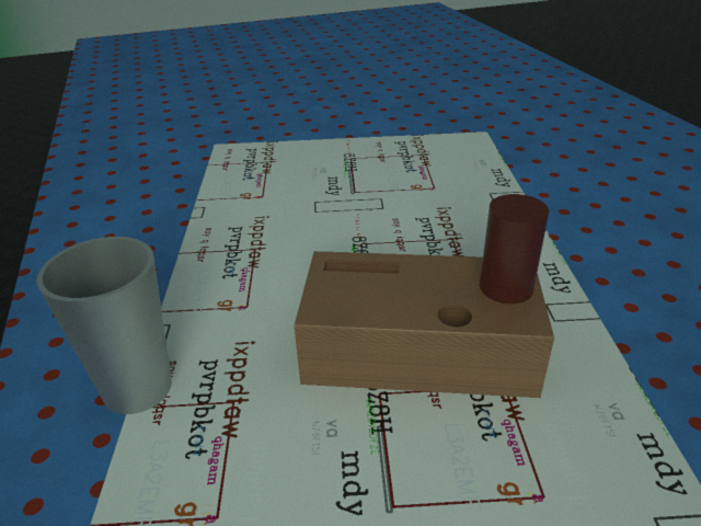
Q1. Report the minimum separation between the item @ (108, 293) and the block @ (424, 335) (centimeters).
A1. 8.5 cm

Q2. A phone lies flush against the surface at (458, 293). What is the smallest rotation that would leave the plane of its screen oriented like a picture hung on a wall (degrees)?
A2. 90°

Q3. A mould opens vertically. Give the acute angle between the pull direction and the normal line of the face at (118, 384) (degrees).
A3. 84°

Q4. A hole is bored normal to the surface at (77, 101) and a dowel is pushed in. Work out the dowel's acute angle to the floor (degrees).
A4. 90°

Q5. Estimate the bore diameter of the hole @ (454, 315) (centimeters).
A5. 2.2 cm

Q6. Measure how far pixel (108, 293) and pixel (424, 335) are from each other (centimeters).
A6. 18.9 cm

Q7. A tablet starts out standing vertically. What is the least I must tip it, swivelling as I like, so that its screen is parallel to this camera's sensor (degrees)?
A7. 35°

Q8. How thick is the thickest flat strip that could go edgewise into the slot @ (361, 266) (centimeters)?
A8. 1.4 cm

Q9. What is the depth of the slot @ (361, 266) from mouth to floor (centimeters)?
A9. 0.8 cm

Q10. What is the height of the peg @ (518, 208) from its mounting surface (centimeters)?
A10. 6.3 cm

